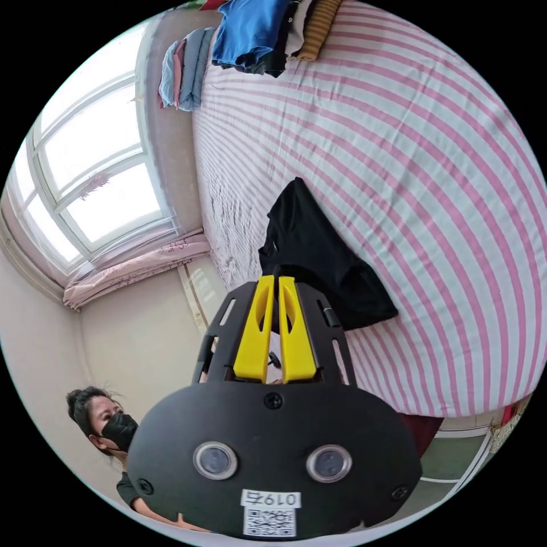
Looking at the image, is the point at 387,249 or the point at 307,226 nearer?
the point at 387,249

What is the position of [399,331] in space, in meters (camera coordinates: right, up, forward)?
(0.253, -0.109, 0.260)

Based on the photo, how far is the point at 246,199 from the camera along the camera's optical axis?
0.61m

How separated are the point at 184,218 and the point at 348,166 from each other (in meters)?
2.18

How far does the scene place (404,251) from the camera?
0.20 metres

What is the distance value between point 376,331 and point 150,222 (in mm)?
2572

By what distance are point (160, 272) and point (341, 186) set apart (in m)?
2.62

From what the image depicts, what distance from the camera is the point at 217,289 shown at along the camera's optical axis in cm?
226.7

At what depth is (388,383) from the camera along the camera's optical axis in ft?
1.03

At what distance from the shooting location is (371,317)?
0.28 m

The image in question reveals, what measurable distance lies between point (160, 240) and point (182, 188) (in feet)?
2.68

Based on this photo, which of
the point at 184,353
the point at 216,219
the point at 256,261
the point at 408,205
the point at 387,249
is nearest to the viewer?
the point at 408,205

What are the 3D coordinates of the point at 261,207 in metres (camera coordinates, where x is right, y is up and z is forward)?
(-0.051, 0.256, 0.541)

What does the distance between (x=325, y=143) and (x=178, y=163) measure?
1.73m

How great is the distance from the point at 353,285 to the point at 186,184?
77.81 inches

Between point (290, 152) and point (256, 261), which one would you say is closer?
point (290, 152)

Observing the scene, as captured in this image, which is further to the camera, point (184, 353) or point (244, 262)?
point (184, 353)

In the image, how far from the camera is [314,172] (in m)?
0.28

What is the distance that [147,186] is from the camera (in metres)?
1.36

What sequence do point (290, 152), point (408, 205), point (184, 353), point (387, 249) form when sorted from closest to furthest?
point (408, 205) → point (387, 249) → point (290, 152) → point (184, 353)

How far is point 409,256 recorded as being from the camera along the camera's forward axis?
196mm

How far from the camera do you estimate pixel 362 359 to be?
390mm

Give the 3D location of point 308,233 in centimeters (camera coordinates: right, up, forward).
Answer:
(7.9, 10.8, 37.4)
